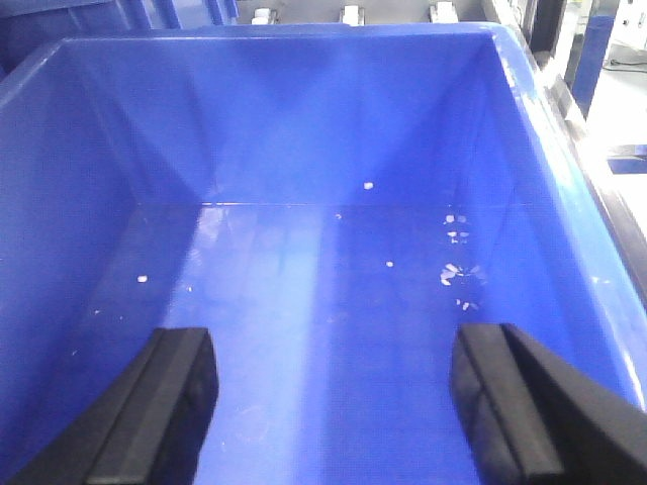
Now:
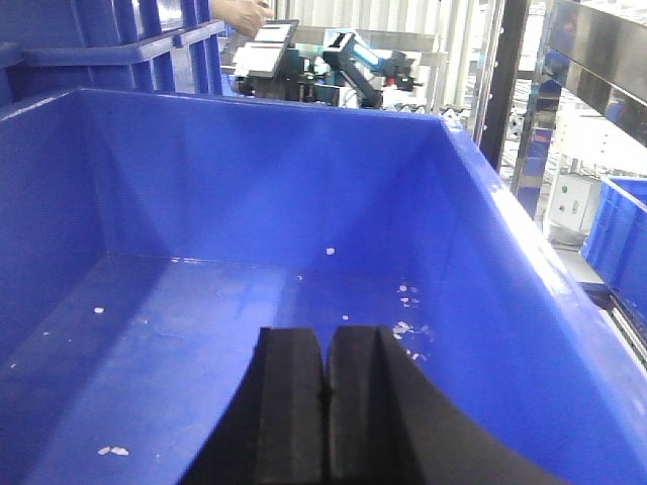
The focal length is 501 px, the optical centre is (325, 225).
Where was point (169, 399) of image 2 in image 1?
[225, 379]
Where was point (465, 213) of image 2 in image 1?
[526, 189]
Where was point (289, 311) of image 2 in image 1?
[331, 262]
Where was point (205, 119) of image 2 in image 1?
[212, 60]
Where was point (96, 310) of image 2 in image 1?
[140, 279]
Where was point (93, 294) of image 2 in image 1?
[134, 260]
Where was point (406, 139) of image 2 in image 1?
[451, 58]
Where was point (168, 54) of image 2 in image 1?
out of view
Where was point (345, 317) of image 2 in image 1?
[389, 264]
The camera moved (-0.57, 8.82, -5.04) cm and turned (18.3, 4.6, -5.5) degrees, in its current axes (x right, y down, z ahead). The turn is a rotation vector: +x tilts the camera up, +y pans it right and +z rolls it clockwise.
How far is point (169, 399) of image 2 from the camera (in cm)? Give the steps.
Match in image 1: (225, 379)
Lens distortion: small
Without the rotation = (225, 379) rotated by (-18.3, -4.6, 5.5) degrees = (135, 572)
Shift in y = 572 - 399 = 173 px
Pixels from centre = 572 - 225 = 347 px
Depth = (focal length * move down - pixels from centre * move ahead) / shift = (501 * 8.82 - 347 * (-5.04)) / 173 = (4418.82 - (-1748.88)) / 173 = 6167.7 / 173 = 35.7 cm
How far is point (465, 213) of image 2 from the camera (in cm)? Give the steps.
Match in image 1: (526, 189)
Lens distortion: small
Without the rotation = (526, 189) rotated by (-18.3, -4.6, 5.5) degrees = (481, 368)
Shift in y = 368 - 213 = 155 px
Pixels from centre = 368 - 225 = 143 px
Depth = (focal length * move down - pixels from centre * move ahead) / shift = (501 * 8.82 - 143 * (-5.04)) / 155 = (4418.82 - (-720.72)) / 155 = 5139.54 / 155 = 33.2 cm
